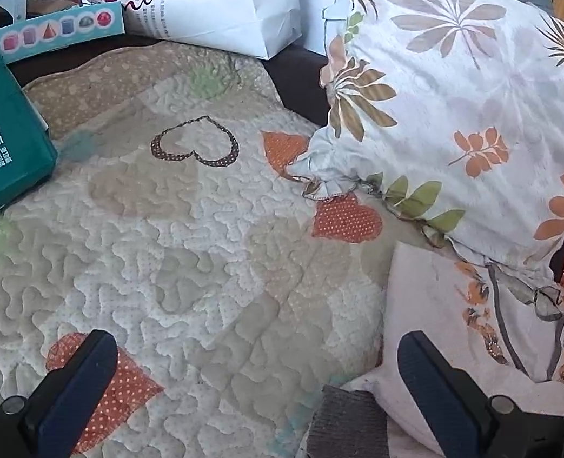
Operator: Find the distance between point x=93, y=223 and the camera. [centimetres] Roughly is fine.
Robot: The depth is 27 cm.
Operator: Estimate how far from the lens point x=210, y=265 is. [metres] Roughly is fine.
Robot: Roughly 0.28 m.
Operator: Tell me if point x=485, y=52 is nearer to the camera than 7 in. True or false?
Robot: False
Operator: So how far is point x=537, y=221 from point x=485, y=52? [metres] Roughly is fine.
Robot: I'd say 0.23 m.
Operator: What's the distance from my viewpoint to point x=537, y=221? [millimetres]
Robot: About 345 mm.
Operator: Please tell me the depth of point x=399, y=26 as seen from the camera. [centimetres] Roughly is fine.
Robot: Somewhere near 37 cm.
